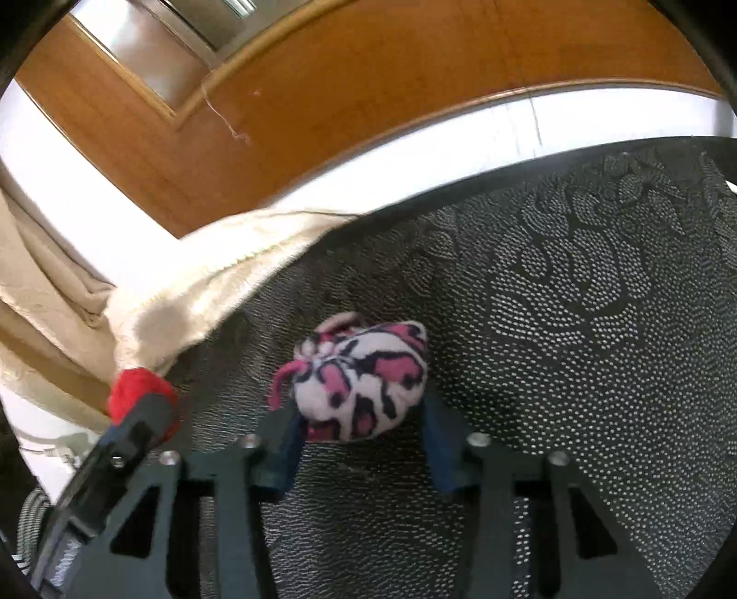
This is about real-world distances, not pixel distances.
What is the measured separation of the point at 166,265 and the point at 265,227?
11.7cm

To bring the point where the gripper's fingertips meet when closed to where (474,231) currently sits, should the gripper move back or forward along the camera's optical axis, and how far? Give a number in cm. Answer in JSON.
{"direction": "forward", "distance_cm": 2.3}

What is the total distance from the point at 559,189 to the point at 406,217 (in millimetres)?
110

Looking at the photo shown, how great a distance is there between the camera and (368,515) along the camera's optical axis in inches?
4.25

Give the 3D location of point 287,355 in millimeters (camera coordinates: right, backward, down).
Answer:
(-51, -186, 28)

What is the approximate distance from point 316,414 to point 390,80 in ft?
0.624

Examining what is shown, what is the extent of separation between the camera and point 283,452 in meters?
0.075

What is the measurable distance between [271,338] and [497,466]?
177mm

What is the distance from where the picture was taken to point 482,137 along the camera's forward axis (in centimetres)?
16.2

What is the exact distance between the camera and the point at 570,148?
0.477ft

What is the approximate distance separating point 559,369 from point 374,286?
0.116 metres

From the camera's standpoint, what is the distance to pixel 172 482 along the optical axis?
55mm

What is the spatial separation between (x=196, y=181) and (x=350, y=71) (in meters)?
0.155

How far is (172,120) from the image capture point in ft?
0.460

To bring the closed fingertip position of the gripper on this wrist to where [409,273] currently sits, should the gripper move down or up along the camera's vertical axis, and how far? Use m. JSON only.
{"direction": "up", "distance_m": 0.060}

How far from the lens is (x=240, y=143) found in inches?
6.66

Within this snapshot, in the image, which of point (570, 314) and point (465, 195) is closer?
point (570, 314)

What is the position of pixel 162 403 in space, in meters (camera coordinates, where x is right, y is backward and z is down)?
(-0.088, -0.097, 0.040)

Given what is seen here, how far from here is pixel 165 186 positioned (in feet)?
0.630

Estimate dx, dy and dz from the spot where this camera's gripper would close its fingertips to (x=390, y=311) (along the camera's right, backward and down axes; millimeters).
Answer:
(15, -29, -38)

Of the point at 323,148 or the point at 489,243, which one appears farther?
the point at 323,148

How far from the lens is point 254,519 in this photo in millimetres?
49

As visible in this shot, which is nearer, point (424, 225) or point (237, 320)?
point (424, 225)

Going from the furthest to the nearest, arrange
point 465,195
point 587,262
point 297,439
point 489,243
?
1. point 465,195
2. point 489,243
3. point 587,262
4. point 297,439

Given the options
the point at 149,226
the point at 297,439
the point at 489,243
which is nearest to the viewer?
the point at 297,439

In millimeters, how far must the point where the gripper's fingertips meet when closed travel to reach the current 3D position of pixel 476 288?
76

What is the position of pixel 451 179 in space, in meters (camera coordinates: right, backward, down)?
(0.070, -0.195, -0.105)
